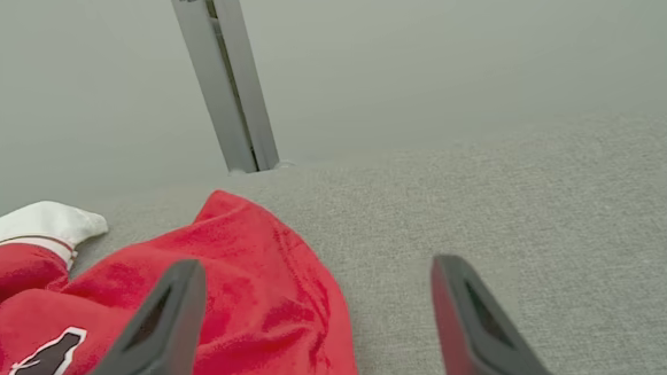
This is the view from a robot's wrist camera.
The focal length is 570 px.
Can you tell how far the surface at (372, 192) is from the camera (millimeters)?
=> approximately 394 mm
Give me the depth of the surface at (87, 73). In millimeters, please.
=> approximately 736 mm
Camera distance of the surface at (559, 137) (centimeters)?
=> approximately 43.0 cm
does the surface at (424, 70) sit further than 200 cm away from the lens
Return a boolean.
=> false
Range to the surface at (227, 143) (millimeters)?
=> approximately 785 mm
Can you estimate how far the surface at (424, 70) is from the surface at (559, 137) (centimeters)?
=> approximately 31.7 cm
